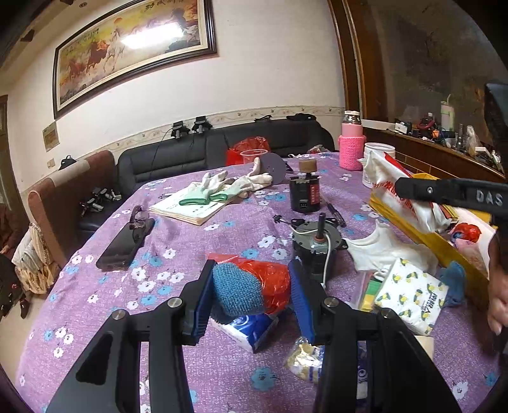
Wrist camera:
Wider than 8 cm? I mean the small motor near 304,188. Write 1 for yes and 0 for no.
0
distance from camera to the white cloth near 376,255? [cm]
18.8 cm.
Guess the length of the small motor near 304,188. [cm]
It's about 9.5 cm long.
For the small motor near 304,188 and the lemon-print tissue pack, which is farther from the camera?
The small motor is deeper.
